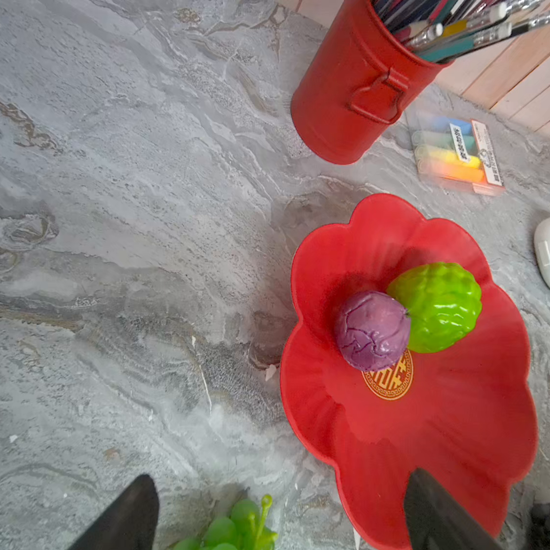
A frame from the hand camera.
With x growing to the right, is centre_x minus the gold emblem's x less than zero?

yes

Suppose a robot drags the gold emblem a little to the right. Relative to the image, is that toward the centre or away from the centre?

away from the centre

